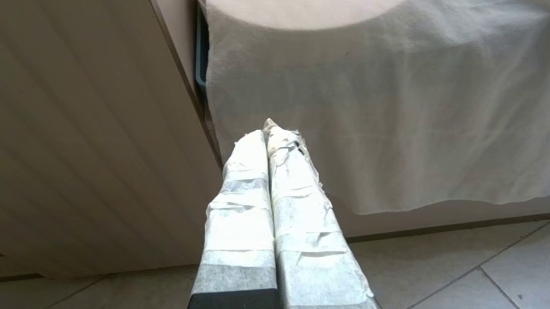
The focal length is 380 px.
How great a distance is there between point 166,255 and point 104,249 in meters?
0.10

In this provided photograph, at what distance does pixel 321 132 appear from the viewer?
1.369 feet

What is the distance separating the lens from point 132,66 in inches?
12.50

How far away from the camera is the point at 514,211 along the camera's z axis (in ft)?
2.19

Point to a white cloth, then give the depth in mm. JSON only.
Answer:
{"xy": [418, 112], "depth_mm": 411}

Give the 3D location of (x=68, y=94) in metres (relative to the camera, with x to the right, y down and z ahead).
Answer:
(-0.189, -0.055, 0.332)

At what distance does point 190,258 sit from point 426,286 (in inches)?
16.12

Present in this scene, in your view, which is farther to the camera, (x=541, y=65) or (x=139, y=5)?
(x=541, y=65)

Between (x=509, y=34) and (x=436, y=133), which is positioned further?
(x=436, y=133)

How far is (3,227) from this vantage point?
20.07 inches

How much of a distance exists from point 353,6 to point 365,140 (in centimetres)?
14.4

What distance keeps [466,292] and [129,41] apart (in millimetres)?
656

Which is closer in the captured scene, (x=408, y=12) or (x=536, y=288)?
(x=408, y=12)

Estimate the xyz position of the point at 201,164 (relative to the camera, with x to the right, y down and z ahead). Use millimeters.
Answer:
(-86, 12, 439)

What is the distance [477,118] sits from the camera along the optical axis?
0.43 meters

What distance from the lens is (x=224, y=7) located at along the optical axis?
14.50 inches

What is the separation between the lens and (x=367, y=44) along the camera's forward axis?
13.87 inches

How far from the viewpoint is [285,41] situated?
13.55 inches
